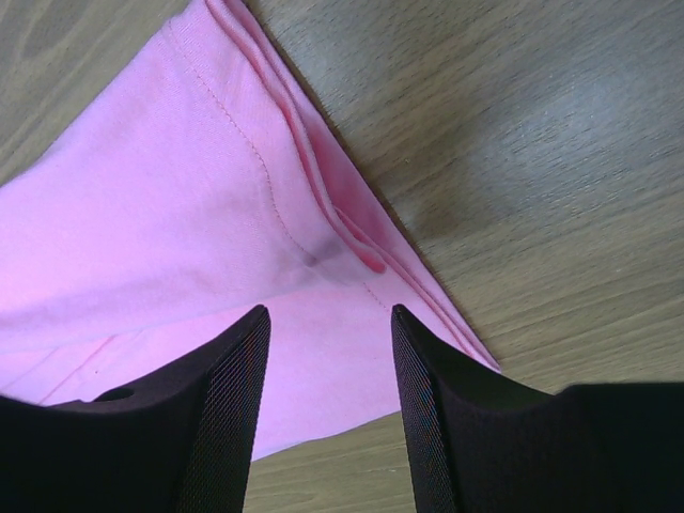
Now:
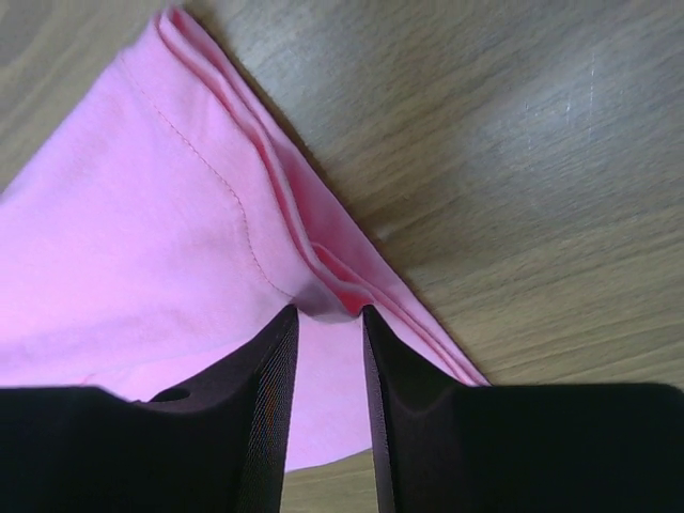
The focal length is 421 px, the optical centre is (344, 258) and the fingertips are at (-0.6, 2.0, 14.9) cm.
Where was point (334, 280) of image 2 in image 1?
[351, 239]
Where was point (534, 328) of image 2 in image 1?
[531, 290]
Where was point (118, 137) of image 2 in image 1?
[156, 101]
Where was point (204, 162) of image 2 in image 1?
[235, 126]
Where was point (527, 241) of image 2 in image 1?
[520, 201]
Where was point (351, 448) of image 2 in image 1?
[354, 420]
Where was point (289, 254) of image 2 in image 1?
[311, 211]
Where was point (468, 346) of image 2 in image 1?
[468, 311]
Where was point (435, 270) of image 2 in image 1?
[436, 232]
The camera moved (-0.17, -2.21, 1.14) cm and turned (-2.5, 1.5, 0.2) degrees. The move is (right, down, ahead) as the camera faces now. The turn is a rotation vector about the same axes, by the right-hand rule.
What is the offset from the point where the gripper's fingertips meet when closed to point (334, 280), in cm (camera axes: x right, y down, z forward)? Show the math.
In image 1: (351, 239)
Lens distortion: small
Without the rotation = (351, 239) rotated by (2.5, -1.5, -0.2) degrees = (340, 221)
Parallax in y = 221 - 280 = -59 px
Pixels from centre = 221 - 258 = -37 px
Depth = (focal length * move down - pixels from centre * move ahead) / parallax = (421 * (-2.21) - (-37) * 1.14) / (-59) = (-930.41 - (-42.18)) / (-59) = -888.23 / (-59) = 15.1 cm
Right of the camera = (x - centre x) * depth / focal length = (334 - 344) * 15.1 / 421 = -0.4 cm
Down from the camera = (y - centre y) * depth / focal length = (280 - 258) * 15.1 / 421 = 0.8 cm
From the fingertips = (right, down, depth) - fingertips = (-0.4, 0.8, 15.1) - (-0.6, 2.0, 14.9) = (0.2, -1.2, 0.2) cm
If I closed now, would that point be between the fingertips? maybe
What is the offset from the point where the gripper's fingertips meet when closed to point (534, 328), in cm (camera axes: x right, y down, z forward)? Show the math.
In image 1: (531, 290)
Lens distortion: small
Without the rotation = (531, 290) rotated by (2.5, -1.5, -0.2) degrees = (518, 271)
Parallax in y = 271 - 328 = -57 px
Pixels from centre = 271 - 258 = 13 px
Depth = (focal length * move down - pixels from centre * move ahead) / parallax = (421 * (-2.21) - 13 * 1.14) / (-57) = (-930.41 - 14.82) / (-57) = -945.23 / (-57) = 16.6 cm
Right of the camera = (x - centre x) * depth / focal length = (534 - 344) * 16.6 / 421 = 7.5 cm
Down from the camera = (y - centre y) * depth / focal length = (328 - 258) * 16.6 / 421 = 2.8 cm
From the fingertips = (right, down, depth) - fingertips = (7.5, 2.8, 16.6) - (-0.6, 2.0, 14.9) = (8.1, 0.8, 1.7) cm
If I closed now, would that point be between the fingertips? no
